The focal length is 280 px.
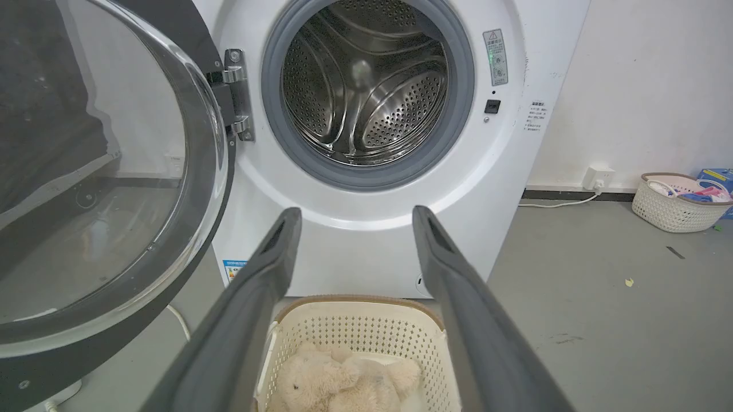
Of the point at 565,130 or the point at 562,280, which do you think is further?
the point at 565,130

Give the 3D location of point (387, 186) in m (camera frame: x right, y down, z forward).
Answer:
(0.045, -0.023, 0.528)

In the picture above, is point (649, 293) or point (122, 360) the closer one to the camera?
point (122, 360)

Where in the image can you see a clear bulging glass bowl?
(98, 171)

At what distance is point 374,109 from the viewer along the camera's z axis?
2.666 feet

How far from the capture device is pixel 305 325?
0.522 metres

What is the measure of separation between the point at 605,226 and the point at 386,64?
0.987 meters

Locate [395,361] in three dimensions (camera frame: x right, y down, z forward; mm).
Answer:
(63, 317, 541)

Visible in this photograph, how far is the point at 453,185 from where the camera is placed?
52.5 cm

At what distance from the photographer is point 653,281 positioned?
2.542ft

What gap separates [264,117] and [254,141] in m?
0.047

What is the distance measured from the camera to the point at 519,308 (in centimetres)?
69.2

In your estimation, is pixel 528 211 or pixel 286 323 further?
pixel 528 211

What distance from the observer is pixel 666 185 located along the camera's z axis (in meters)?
0.999

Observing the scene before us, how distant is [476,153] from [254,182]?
15.74 inches

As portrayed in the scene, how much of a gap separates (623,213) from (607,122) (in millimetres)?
383

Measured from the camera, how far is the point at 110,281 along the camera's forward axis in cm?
27.9

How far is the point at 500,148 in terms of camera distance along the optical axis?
0.478 m
